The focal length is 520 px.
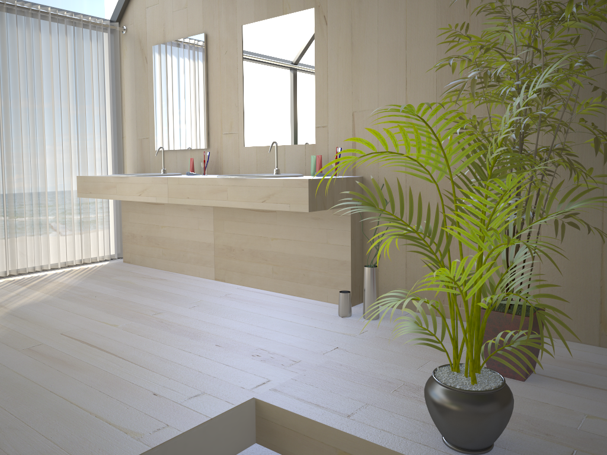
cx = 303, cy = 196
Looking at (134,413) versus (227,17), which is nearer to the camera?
(134,413)

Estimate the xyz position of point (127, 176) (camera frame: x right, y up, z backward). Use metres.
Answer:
(-1.28, 0.14, -3.82)

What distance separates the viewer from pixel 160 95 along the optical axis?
434 cm

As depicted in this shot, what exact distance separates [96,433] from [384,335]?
1.42 metres

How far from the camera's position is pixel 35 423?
68.8 inches

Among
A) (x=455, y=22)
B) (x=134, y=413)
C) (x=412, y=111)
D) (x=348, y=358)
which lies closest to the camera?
(x=412, y=111)

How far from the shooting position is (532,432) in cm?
165

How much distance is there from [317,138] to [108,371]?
1.86 metres

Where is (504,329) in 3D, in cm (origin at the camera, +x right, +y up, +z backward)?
(78, -52, -205)

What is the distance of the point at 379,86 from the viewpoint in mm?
3070

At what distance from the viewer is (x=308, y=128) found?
3.42 meters

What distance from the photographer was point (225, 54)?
387cm

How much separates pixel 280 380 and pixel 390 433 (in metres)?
0.55

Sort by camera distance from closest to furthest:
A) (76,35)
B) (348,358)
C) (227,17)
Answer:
(348,358) → (227,17) → (76,35)

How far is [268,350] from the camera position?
241 cm

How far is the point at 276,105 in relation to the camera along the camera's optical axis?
3585mm

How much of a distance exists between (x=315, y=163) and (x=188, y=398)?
174 centimetres

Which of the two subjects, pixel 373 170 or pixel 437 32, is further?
pixel 373 170

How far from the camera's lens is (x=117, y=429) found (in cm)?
170

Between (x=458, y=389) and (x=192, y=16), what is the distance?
3483 millimetres

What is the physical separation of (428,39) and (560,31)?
3.20ft

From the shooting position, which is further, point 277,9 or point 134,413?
point 277,9

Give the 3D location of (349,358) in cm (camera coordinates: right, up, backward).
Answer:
(20, -71, -230)
